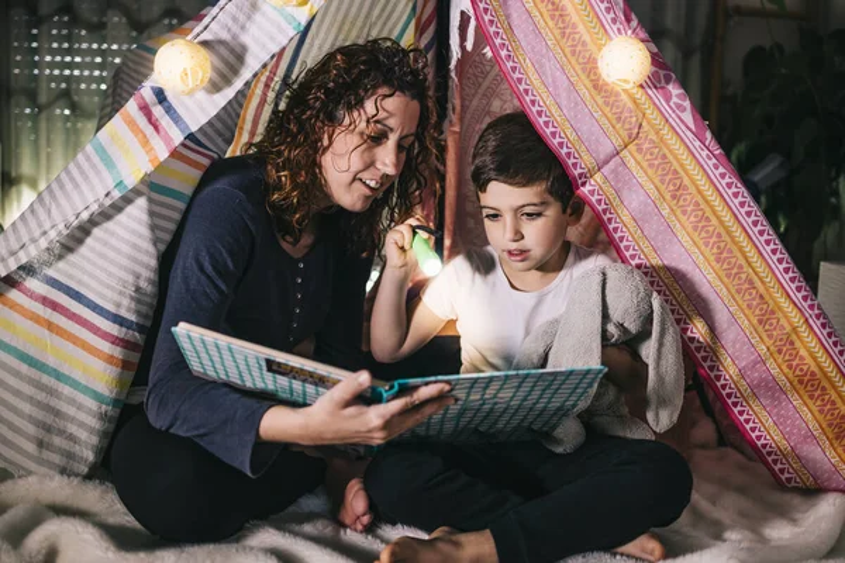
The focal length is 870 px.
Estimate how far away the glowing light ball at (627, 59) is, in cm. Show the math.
Edge pixels: (597, 63), (652, 63)
Actual size: about 7.8 cm
Apparent size = 652 - 597 = 55 px
Depth = focal length * actual size / apparent size = 870 * 7.8 / 55 = 123.4 cm
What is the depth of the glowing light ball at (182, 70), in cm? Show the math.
Edge pixels: (153, 66), (211, 66)
Actual size: about 7.6 cm
Apparent size = 211 - 153 = 58 px
Depth = focal length * actual size / apparent size = 870 * 7.6 / 58 = 114.0 cm
